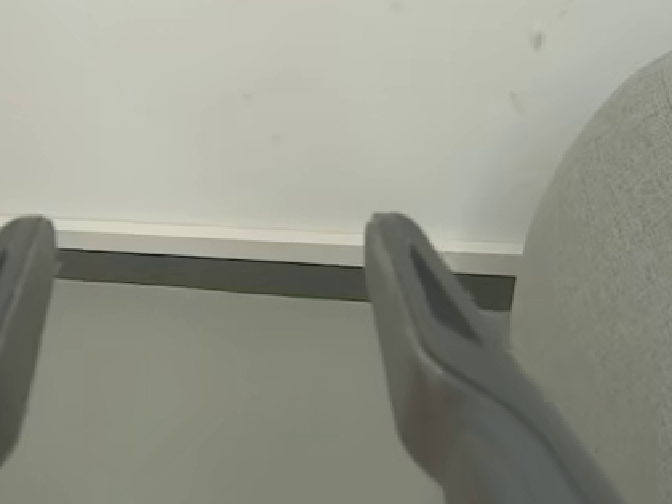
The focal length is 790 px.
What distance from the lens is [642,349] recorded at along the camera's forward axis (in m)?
0.308

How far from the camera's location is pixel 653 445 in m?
0.285

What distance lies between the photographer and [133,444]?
1.928 feet

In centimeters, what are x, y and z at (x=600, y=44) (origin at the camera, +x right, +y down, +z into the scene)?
(17.4, -13.9, 53.4)

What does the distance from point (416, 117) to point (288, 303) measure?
21.3 cm

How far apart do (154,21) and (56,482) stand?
0.347 meters

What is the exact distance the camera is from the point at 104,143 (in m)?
0.611

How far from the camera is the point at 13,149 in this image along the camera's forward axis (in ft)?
2.039

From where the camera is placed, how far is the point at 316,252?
0.651 m

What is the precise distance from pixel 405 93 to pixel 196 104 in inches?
6.21

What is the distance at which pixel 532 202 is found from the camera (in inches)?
24.22

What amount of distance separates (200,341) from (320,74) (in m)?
0.255

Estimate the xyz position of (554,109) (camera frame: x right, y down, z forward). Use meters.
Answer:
(0.152, -0.101, 0.566)

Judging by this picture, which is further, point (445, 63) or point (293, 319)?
point (293, 319)

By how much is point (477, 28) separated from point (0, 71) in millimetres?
360

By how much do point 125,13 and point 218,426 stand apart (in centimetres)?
32.0

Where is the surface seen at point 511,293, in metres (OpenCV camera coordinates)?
(0.138, 0.033, 0.646)

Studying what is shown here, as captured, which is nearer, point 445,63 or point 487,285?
point 445,63

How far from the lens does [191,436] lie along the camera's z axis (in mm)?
594

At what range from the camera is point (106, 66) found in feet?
1.864
